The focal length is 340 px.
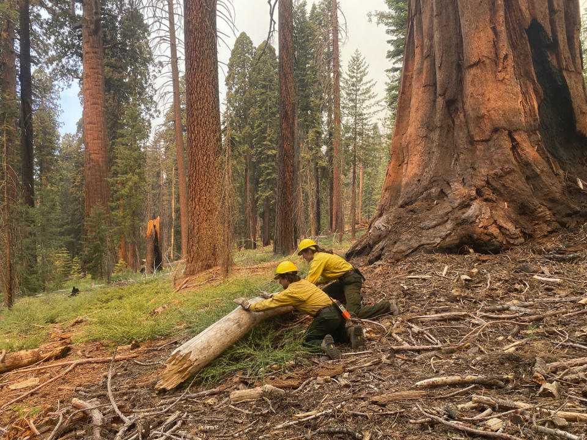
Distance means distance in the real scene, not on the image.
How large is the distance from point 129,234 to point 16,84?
9.00m

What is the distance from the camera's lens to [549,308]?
12.2 feet

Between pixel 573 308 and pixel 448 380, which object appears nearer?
pixel 448 380

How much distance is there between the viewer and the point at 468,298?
171 inches

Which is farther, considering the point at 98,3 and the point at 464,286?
the point at 98,3

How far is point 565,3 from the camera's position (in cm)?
650

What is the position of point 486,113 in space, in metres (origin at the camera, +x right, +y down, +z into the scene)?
(3.30, -1.81, 5.80)

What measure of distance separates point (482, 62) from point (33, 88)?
66.2 ft

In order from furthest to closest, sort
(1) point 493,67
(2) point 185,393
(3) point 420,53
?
1. (3) point 420,53
2. (1) point 493,67
3. (2) point 185,393

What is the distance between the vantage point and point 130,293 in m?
8.30

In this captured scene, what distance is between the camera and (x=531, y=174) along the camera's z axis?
551 centimetres

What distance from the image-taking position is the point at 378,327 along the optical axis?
417cm

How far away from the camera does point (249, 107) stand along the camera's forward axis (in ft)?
89.9

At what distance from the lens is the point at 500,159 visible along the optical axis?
5.62 meters

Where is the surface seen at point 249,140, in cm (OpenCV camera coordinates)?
(-364, -651, 2791)

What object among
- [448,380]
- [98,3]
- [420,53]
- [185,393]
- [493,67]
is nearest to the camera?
[448,380]

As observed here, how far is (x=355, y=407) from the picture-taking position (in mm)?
2539

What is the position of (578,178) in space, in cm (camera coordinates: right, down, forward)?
(477, -70, 568)

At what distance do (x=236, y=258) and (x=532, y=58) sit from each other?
1083cm

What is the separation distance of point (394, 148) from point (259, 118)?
783 inches

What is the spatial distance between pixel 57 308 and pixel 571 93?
11.0 m

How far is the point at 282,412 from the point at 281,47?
453 inches

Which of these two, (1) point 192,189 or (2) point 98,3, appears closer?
(1) point 192,189
